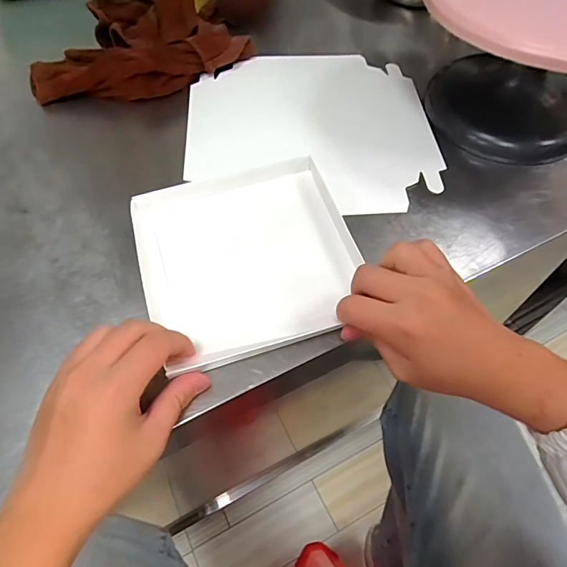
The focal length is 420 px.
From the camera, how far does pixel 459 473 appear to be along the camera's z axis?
1.518ft

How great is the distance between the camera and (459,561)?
0.430 meters

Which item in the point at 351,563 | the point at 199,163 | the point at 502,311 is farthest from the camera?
the point at 502,311

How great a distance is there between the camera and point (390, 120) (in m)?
0.477

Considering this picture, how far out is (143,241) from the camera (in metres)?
0.377

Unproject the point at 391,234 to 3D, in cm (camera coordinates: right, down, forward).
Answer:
(10.1, -4.6, 39.6)

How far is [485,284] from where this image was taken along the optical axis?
1172mm

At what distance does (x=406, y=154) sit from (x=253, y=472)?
90.0 centimetres

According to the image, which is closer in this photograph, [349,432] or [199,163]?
[199,163]

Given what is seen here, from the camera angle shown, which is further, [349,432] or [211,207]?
[349,432]

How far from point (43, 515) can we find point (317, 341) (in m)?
0.209

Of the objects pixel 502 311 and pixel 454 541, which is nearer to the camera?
pixel 454 541

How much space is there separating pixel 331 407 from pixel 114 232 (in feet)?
2.694

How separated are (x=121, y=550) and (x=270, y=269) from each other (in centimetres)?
32.9

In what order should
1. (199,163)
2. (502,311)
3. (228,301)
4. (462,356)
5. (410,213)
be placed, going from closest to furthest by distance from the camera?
(462,356) < (228,301) < (410,213) < (199,163) < (502,311)

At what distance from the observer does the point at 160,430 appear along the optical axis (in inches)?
11.17

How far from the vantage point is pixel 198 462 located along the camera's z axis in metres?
1.039

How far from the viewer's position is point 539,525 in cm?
42.7

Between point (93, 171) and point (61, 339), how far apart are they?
0.667ft

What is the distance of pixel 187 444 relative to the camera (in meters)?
1.030

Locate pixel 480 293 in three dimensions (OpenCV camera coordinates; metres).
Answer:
(0.546, 0.029, 1.175)

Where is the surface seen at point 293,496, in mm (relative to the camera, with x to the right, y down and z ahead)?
(25, 516, 1024)

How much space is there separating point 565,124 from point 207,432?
3.093 feet
